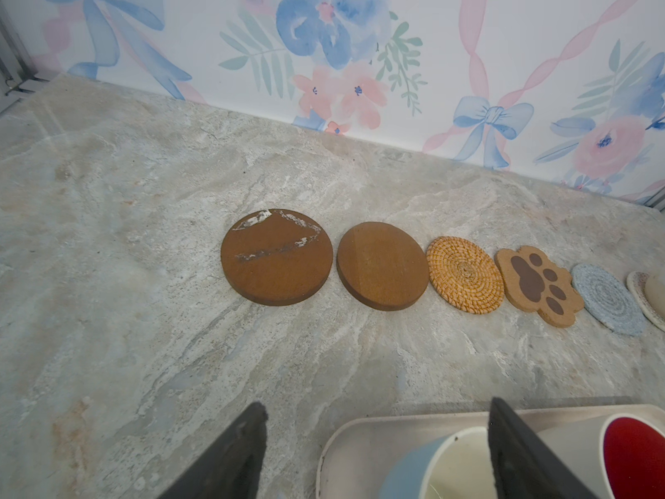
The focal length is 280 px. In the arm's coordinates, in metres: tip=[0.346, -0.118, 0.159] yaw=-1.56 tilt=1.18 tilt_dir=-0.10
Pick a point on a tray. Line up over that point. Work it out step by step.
Tray: at (366, 445)
Where the gripper would land: (320, 465)
Error right in the picture ≈ 0.035 m
Error up in the picture ≈ 0.014 m
Picture right, in the arm's axes = (cos(yaw), sin(yaw)) = (cos(-1.56), sin(-1.56)) = (0.011, -1.000)
Picture up, in the arm's axes = (-sin(yaw), cos(yaw)) = (1.000, 0.011)
Move = error right * picture right + error up * picture up = 0.035 * (0.011, -1.000) + 0.014 * (1.000, 0.011) = (0.014, -0.035) m
Goal = tip + move = (0.346, -0.118) + (0.014, -0.035) = (0.360, -0.153) m
Length of the move = sqrt(0.014^2 + (-0.035)^2) = 0.038 m
Lined up before moving (within 0.02 m)? 0.038 >= 0.02, so no
